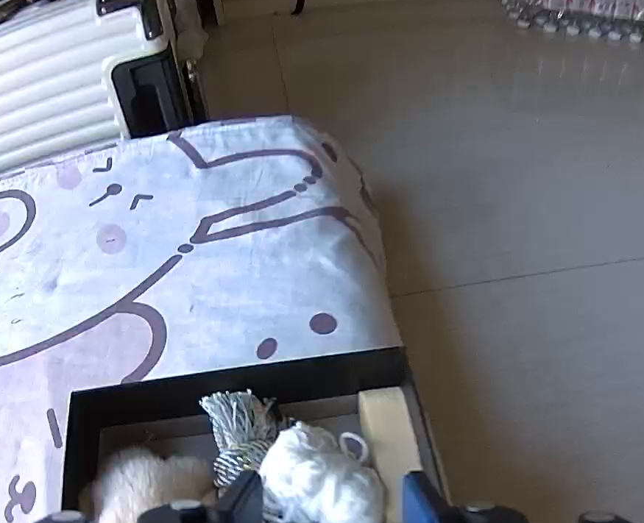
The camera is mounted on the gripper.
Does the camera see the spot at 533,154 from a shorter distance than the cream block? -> No
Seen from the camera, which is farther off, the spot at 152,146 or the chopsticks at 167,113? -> Not in the image
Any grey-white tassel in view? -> Yes
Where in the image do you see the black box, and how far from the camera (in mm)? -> 238,379, 301 millimetres
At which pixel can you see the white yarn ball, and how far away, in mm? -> 319,478, 253 millimetres
